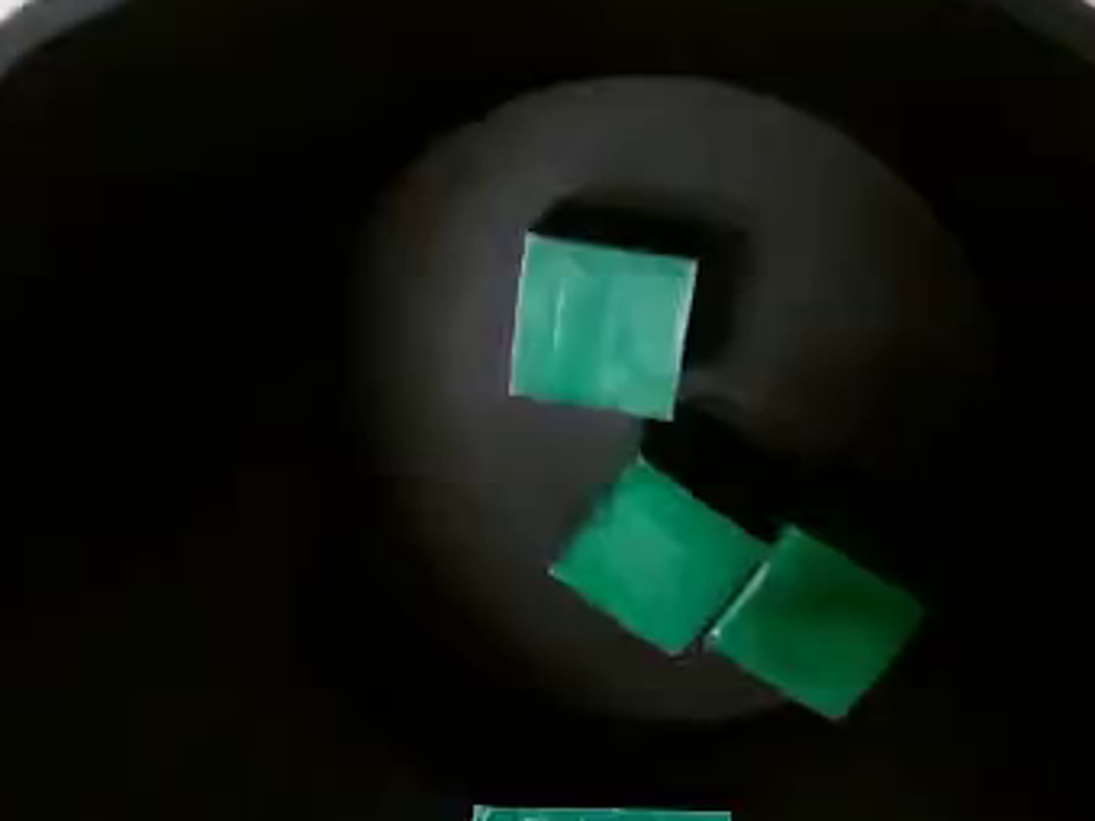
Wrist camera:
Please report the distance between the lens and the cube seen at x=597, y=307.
About 14.7 centimeters
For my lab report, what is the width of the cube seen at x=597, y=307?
About 2.3 centimeters
